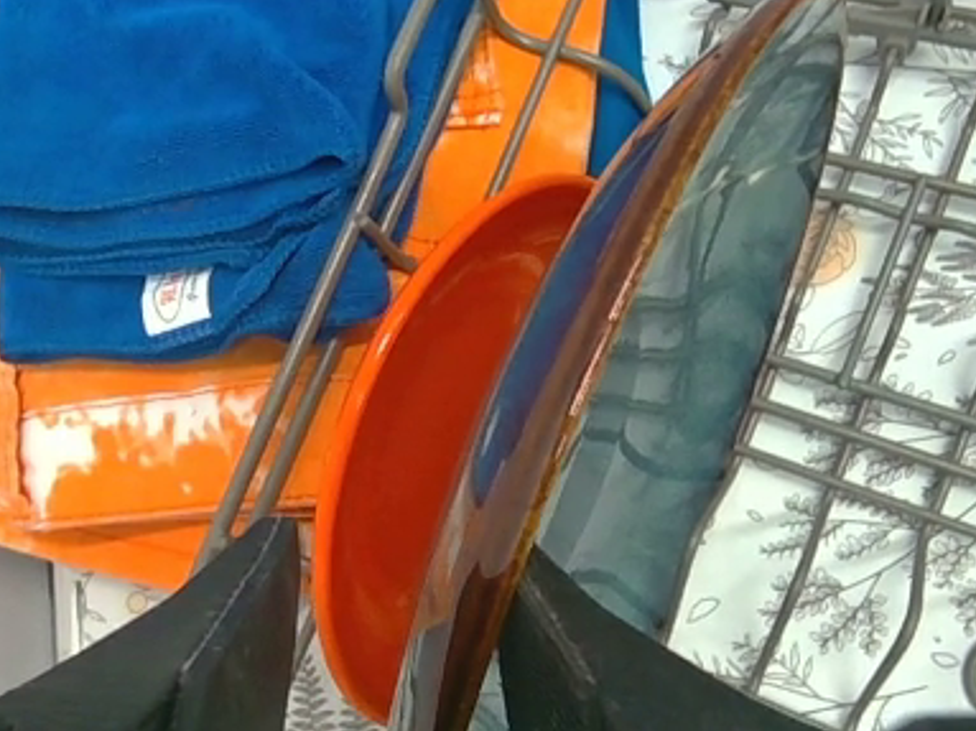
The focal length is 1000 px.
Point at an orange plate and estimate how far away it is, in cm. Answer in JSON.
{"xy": [431, 441], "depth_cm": 22.9}
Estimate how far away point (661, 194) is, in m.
0.124
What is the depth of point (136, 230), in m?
0.305
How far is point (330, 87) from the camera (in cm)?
28.9
